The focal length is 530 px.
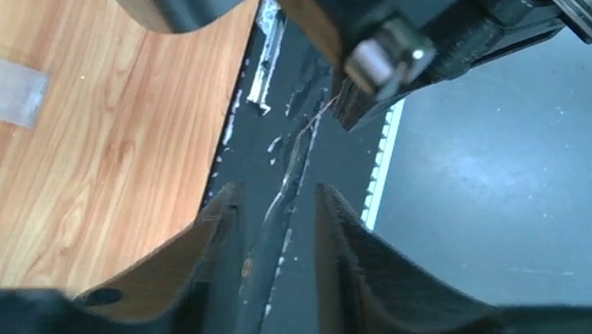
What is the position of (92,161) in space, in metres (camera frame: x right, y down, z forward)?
(-0.129, -0.004, 0.330)

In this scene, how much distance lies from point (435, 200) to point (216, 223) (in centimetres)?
34.2

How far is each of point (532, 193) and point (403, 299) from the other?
432mm

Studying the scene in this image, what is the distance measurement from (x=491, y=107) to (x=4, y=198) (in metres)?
0.369

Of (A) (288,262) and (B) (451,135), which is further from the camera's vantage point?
(B) (451,135)

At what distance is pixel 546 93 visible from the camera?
1.531 ft

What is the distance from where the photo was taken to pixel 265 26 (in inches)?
14.51

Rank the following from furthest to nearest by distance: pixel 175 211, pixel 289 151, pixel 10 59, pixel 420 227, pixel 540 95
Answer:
pixel 540 95, pixel 420 227, pixel 289 151, pixel 175 211, pixel 10 59

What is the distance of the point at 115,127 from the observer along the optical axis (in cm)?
33.4

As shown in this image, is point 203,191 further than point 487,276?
No

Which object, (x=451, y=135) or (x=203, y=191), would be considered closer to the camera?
(x=203, y=191)

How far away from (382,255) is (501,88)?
1.296 ft

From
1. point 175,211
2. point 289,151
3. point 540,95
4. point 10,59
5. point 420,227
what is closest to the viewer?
point 10,59

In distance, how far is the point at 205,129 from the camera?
35.7 centimetres

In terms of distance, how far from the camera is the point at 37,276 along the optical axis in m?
0.321

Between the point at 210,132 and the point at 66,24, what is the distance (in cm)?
11.4

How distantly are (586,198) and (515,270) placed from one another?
10.3 cm

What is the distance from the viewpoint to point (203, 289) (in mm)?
77

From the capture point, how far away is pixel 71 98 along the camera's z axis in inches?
12.72

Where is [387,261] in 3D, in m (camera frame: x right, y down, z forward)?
(0.016, 0.016, 0.092)

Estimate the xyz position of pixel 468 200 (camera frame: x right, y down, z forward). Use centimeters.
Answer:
(14.0, 2.7, 43.7)

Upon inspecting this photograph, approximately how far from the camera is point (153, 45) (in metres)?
0.341

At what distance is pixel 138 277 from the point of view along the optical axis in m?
0.081
